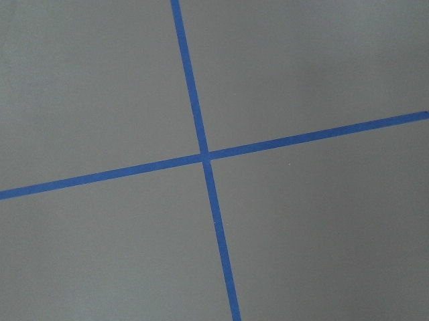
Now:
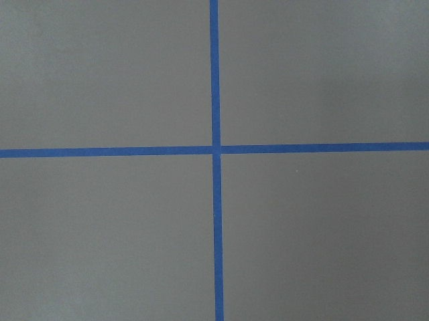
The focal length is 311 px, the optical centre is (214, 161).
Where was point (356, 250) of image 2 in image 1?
[363, 233]
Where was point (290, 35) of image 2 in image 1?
[259, 28]
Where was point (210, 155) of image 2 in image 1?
[200, 163]
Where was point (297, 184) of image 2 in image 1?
[292, 177]
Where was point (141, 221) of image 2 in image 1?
[142, 241]
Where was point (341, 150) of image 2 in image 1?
[330, 135]
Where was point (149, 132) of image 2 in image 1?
[135, 150]
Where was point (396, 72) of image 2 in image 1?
[372, 47]
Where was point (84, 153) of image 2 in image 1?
[74, 183]
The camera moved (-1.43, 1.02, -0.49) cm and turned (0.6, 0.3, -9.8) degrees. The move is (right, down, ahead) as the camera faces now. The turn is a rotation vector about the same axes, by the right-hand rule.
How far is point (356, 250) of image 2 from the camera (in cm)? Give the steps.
Match in image 1: (363, 233)
Lens distortion: small
With the camera's turn undone = (363, 233) rotated by (-0.6, -0.3, 9.8) degrees = (347, 260)
Disparity in y = 260 - 250 = 10 px
Pixels from centre = 260 - 161 = 99 px
Depth = (focal length * move down - pixels from centre * move ahead) / disparity = (311 * 1.02 - 99 * (-0.49)) / 10 = (317.22 - (-48.51)) / 10 = 365.73 / 10 = 36.6 cm
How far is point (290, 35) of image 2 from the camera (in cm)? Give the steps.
Match in image 1: (259, 28)
Lens distortion: small
With the camera's turn undone = (259, 28) rotated by (-0.6, -0.3, 9.8) degrees = (279, 41)
Disparity in x = 279 - 290 = -11 px
Pixels from centre = 279 - 214 = 65 px
Depth = (focal length * move right - pixels from centre * move ahead) / disparity = (311 * (-1.43) - 65 * (-0.49)) / (-11) = (-444.73 - (-31.85)) / (-11) = -412.88 / (-11) = 37.5 cm
